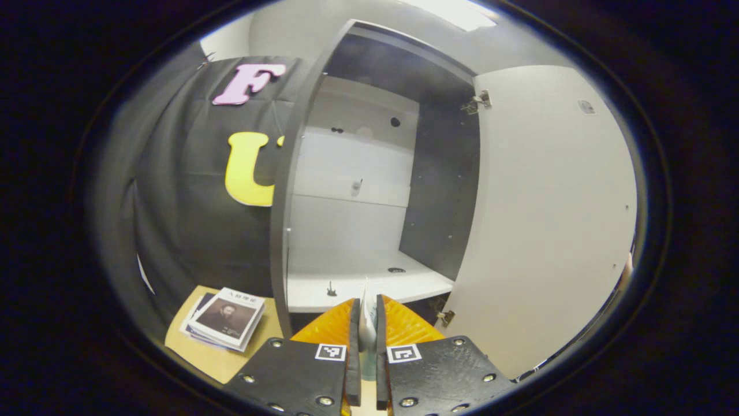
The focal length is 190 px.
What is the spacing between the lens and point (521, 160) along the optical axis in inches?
9.36

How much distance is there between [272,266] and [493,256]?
0.363 m

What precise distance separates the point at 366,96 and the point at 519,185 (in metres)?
0.537

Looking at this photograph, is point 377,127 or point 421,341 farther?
point 377,127

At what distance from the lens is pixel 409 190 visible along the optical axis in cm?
59.6

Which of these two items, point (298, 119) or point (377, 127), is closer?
point (298, 119)

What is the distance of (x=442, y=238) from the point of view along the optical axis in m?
0.436

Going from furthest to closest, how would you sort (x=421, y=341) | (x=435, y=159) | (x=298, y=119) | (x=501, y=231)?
1. (x=435, y=159)
2. (x=501, y=231)
3. (x=298, y=119)
4. (x=421, y=341)

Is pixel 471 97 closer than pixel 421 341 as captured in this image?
No

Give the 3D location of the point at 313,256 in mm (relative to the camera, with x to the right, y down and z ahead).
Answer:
(-140, 135, 449)

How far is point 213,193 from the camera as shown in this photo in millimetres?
508

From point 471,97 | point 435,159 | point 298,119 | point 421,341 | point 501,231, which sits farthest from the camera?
point 435,159

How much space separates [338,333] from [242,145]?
2.445ft

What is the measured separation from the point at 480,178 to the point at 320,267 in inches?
16.38

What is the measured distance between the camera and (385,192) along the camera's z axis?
0.563 metres

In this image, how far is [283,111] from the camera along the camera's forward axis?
0.615 metres

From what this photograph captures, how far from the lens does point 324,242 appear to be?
519mm

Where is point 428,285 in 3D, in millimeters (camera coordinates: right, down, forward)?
(132, 182, 354)

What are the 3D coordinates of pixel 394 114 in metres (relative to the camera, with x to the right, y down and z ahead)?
(0.090, -0.372, 0.549)

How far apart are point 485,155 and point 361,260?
0.420 m

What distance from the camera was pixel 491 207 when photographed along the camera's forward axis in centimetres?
30.4

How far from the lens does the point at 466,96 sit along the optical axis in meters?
0.358

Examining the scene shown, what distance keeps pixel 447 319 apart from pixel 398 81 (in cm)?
74.7
